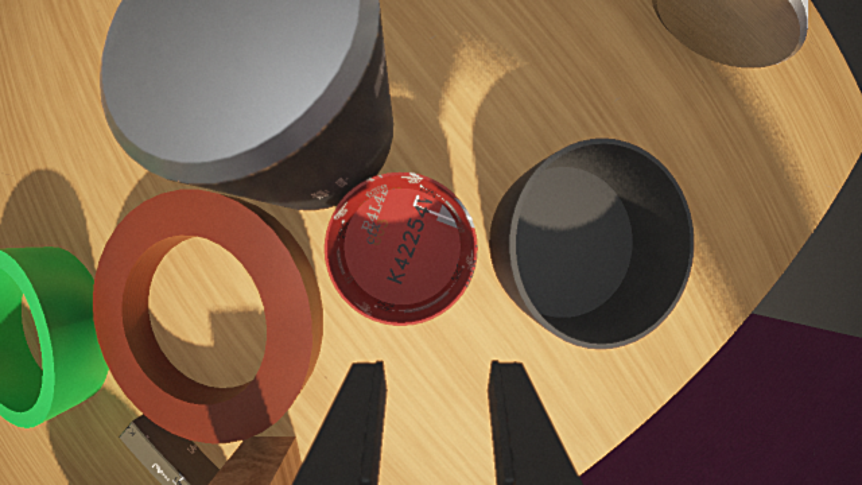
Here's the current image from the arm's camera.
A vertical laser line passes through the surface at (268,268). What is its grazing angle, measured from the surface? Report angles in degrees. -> 90 deg.
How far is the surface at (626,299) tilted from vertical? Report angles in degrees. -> 3 deg.
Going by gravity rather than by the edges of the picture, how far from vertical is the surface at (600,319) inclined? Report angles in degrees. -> 3 deg.
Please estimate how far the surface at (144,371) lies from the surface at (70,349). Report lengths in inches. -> 1.6 inches.
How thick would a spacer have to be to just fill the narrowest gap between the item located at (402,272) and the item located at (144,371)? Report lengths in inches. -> 0.6 inches.
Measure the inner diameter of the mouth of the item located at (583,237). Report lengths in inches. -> 2.9 inches.
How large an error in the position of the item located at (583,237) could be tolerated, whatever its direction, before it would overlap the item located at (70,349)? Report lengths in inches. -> 8.0 inches.
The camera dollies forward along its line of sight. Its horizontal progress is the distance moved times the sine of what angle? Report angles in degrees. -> 3 deg.
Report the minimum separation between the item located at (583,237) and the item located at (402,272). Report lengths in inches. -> 0.4 inches.
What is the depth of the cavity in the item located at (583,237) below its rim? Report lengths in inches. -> 1.8 inches.
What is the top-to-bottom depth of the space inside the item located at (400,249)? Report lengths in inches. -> 1.5 inches.
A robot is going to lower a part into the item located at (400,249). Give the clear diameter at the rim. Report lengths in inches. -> 2.0 inches.
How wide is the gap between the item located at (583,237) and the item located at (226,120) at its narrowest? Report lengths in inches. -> 2.0 inches.
